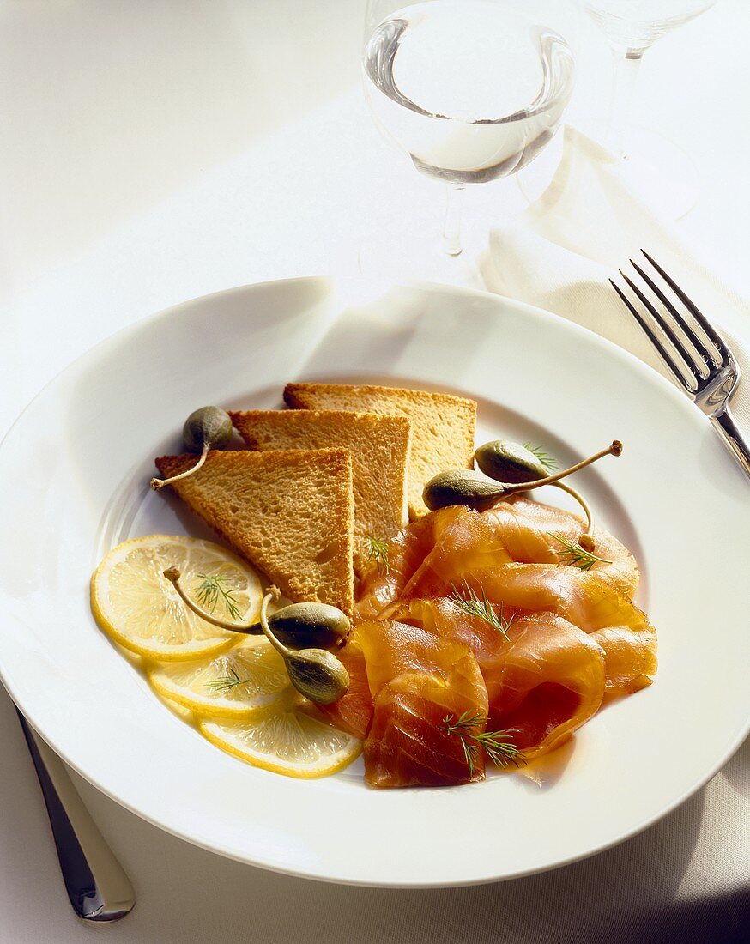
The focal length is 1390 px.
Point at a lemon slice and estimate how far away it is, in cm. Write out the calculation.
Position in the image: (160, 604)
Edge pixels: (92, 595), (262, 596)
Apparent size = √((262 − 92)² + (596 − 595)²) = 170 px
Real size ≈ 5.5 cm
Distance = focal length × real size ÷ apparent size = 1390 × 5.5 ÷ 170 = 45.0 cm
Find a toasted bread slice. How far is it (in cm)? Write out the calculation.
Position in the image: (281, 516)
Edge pixels: (161, 456), (352, 570)
Apparent size = √((352 − 161)² + (570 − 456)²) = 222 px
Real size ≈ 7.7 cm
Distance = focal length × real size ÷ apparent size = 1390 × 7.7 ÷ 222 = 48.2 cm
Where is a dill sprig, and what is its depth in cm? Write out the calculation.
Position in the image: (482, 741)
Edge pixels: (444, 718), (523, 763)
Apparent size = √((523 − 444)² + (763 − 718)²) = 91 px
Real size ≈ 2.7 cm
Distance = focal length × real size ÷ apparent size = 1390 × 2.7 ÷ 91 = 41.2 cm
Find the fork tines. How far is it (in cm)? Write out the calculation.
Position in the image: (675, 329)
Edge pixels: (630, 261), (711, 376)
Apparent size = √((711 − 630)² + (376 − 261)²) = 141 px
Real size ≈ 5.3 cm
Distance = focal length × real size ÷ apparent size = 1390 × 5.3 ÷ 141 = 52.2 cm
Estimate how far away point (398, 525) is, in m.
0.485
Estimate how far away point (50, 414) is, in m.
0.480
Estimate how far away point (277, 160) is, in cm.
65.5
